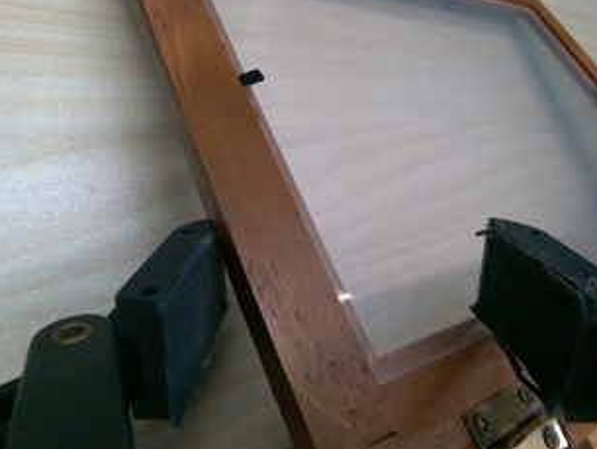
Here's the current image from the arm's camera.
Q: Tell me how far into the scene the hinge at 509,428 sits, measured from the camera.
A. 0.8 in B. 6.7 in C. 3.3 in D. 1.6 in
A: C
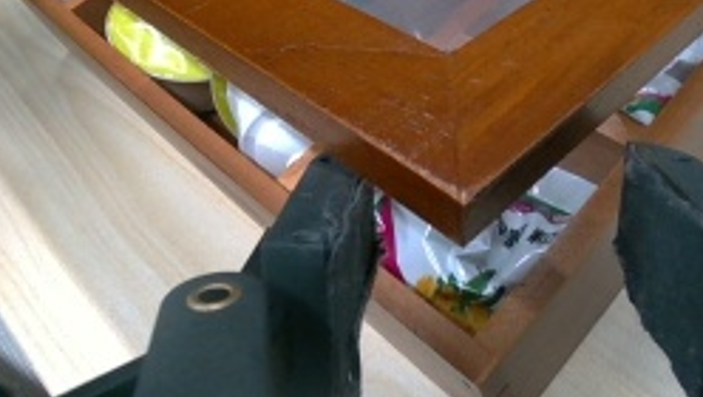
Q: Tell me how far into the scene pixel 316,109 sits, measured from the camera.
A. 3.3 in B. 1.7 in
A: A
